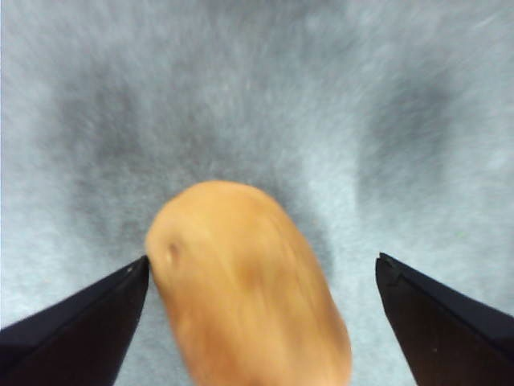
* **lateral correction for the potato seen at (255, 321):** Left: 0.2 centimeters.
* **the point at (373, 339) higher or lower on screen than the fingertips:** Lower.
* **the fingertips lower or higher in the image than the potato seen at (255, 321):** Higher.
